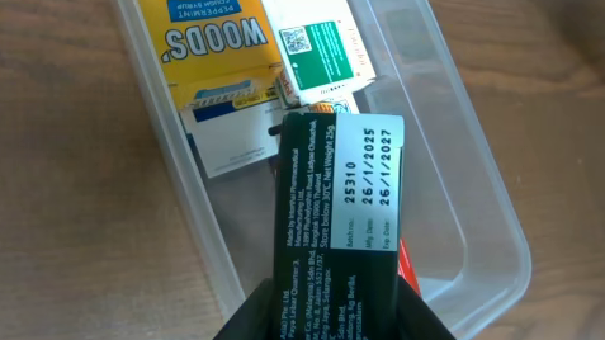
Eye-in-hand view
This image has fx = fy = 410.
Estimate how far the spot at (159, 338) lies from the spot at (141, 147) in the physical scene. [centimeters] Answer in a sentence.
=> Measured in 3D, the distance from the spot at (141, 147) to the spot at (159, 338) is 9.8 cm.
From where this photo was taken, how far away is the spot at (159, 338), in centimeters? Answer in a sentence.
=> Along the camera's viewing axis, the spot at (159, 338) is 21.3 cm out.
What is the distance between the camera and the spot at (240, 198), in centimeters? Answer in a sentence.
=> The distance between the lens and the spot at (240, 198) is 23.9 cm.
is the spot at (250, 315) behind the spot at (269, 188) depth-wise
Write 1 for yes and 0 for no.
=> 0
Am I right that the spot at (320, 251) is closer to the camera than the spot at (141, 147), or not? Write 1 for yes and 0 for no.
=> 1
Could you estimate how far the spot at (363, 76) is from the camera, in centimeters? Answer in a sentence.
=> The camera depth at the spot at (363, 76) is 22.1 cm.
The spot at (250, 315) to the spot at (363, 76), how far, in centimeters? Answer in a sentence.
=> The Euclidean distance from the spot at (250, 315) to the spot at (363, 76) measures 16.9 cm.
